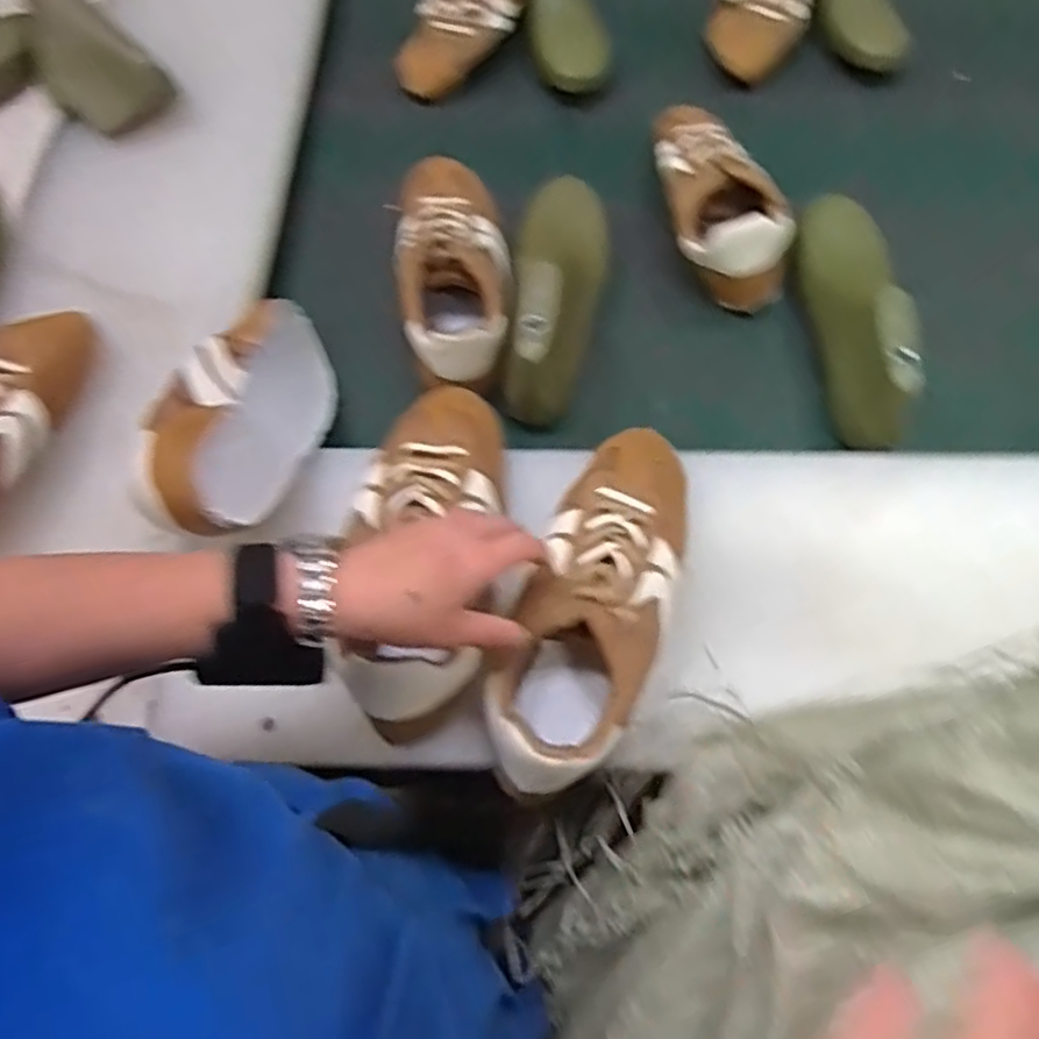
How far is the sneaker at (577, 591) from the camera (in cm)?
54.3
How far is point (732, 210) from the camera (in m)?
0.752
